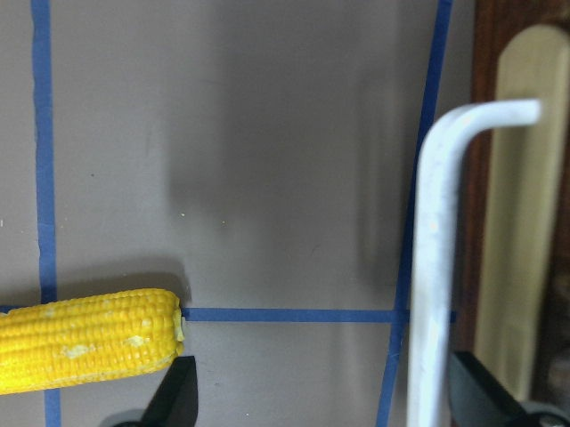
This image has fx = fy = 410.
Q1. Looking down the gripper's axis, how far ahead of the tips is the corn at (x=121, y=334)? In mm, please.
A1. 70 millimetres

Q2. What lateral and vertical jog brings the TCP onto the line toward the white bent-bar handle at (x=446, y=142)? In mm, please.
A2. 36 millimetres to the right, then 83 millimetres up

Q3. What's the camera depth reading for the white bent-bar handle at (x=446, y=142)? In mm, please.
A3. 127 millimetres

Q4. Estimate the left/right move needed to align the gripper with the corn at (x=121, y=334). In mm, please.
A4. 106 millimetres to the left

